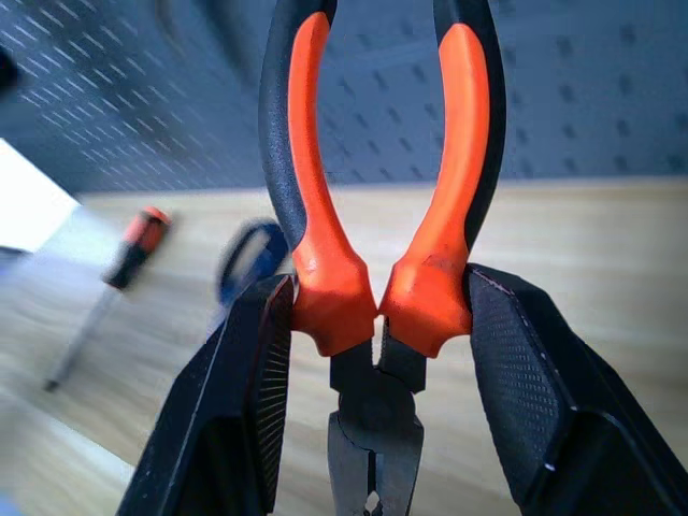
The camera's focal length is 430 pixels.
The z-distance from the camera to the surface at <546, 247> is 23.3 centimetres.
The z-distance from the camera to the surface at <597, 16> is 18.3 centimetres.
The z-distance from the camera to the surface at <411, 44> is 22.8 centimetres.
